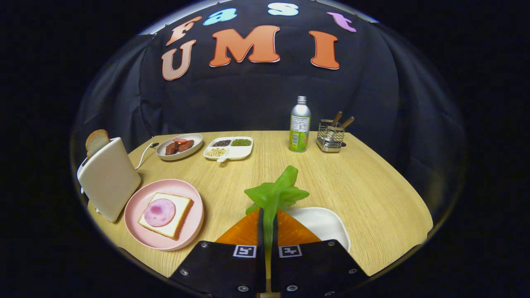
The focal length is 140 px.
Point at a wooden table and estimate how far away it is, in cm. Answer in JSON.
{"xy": [373, 186], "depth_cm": 27.7}
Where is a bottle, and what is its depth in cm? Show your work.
Pixel: (300, 124)
Edges: (290, 123), (310, 125)
Span in the image = sqrt((310 - 290)^2 + (125 - 123)^2) = 20 px
True span: about 6.3 cm
Depth = focal length * true span / span in the image = 140 * 6.3 / 20 = 44.1 cm
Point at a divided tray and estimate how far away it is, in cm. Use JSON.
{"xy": [239, 153], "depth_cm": 42.8}
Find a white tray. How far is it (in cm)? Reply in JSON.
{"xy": [327, 225], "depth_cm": 18.0}
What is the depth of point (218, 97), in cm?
64.5
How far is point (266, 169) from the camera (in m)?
0.370
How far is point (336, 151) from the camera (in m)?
0.448
